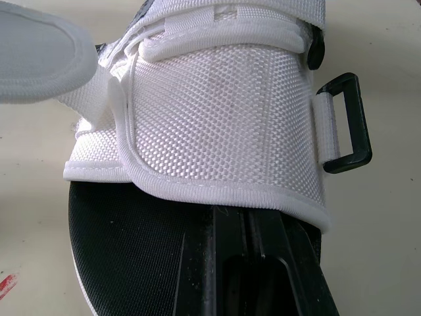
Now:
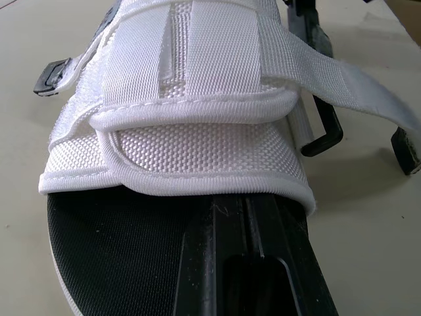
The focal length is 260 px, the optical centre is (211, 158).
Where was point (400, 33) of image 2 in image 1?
out of view
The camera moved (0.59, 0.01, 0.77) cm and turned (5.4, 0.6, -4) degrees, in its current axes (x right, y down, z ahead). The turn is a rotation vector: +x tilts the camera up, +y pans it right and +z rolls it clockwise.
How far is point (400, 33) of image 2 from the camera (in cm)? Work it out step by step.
Same point in image 1: out of view, so can't triangulate
Depth by eye ~ 25.3 cm
